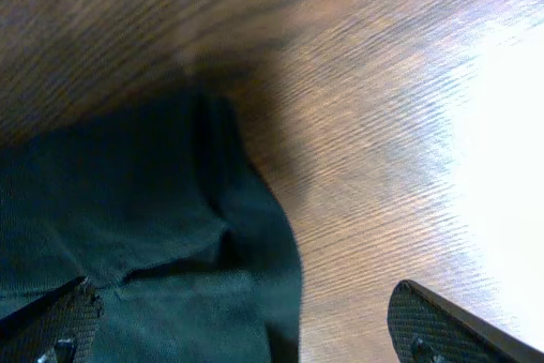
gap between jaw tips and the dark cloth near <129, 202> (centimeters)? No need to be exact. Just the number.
7

